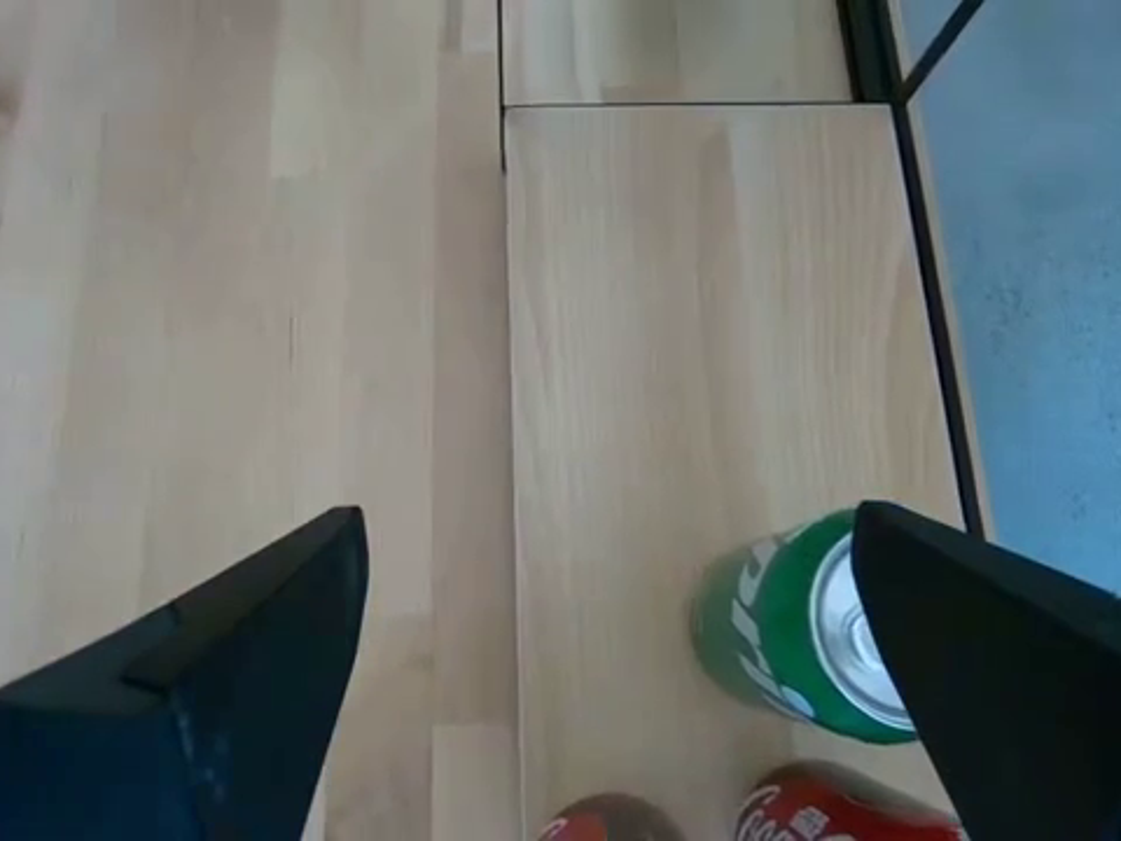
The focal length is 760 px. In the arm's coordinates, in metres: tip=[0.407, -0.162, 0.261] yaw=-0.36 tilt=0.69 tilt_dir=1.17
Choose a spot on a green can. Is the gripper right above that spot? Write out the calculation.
Green can: pixel (783, 643)
Going straight down, the gripper lands at: (538, 636)
Offset right in the image ≈ 0.063 m
Offset up in the image ≈ -0.008 m
Image right, in the arm's axes = (cos(yaw), sin(yaw)) = (cos(-0.36), sin(-0.36)) = (0.936, -0.352)
Image up, in the arm's axes = (-sin(yaw), cos(yaw)) = (0.352, 0.936)
Move = offset right × image right + offset up × image up = 0.063 × (0.936, -0.352) + (-0.008) × (0.352, 0.936) = (0.056, -0.030) m
New position = tip + move = (0.407, -0.162) + (0.056, -0.030) = (0.463, -0.192) m
Distance to move = √(0.056² + (-0.030)²) = 0.064 m
Lined up (within 0.02 m)? 0.064 ≥ 0.02, so no
